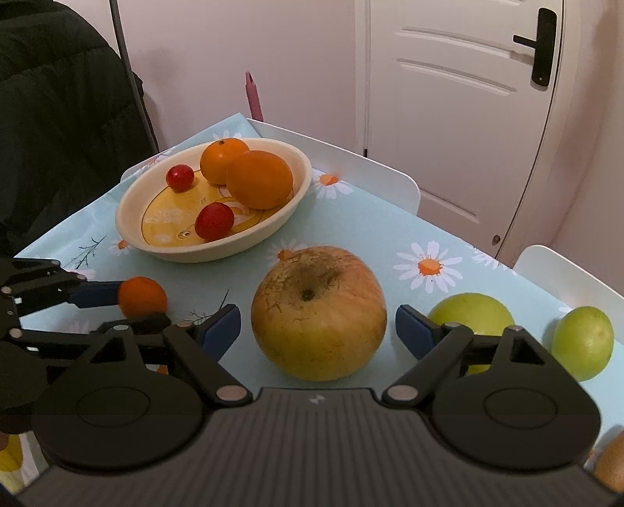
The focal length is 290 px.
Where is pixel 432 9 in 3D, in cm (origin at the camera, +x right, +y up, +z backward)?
(42.7, 83.4, -74.2)

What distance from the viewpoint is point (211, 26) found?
631 mm

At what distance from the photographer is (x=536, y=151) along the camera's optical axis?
2.518ft

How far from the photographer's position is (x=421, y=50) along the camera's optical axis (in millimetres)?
882

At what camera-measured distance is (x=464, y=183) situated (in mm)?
1075

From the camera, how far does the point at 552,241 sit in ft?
2.808

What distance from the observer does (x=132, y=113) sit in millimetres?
514

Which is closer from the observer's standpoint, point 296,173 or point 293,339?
point 293,339

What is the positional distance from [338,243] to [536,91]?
95.7cm

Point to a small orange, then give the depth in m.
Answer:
(142, 295), 0.164 m

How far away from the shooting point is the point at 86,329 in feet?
0.587

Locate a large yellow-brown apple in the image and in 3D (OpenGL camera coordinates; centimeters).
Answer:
[318, 312], at (0.1, -2.9, -11.6)

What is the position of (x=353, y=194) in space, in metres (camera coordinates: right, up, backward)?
(0.039, 0.046, -0.291)

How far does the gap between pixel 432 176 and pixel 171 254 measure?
1191 millimetres

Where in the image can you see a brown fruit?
[610,464]

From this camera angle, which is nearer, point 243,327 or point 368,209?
point 243,327

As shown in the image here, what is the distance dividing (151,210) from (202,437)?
0.969 feet

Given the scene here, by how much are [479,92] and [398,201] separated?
0.893 metres

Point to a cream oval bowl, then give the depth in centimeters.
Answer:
[129, 230], 22.7 centimeters

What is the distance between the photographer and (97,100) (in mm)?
421
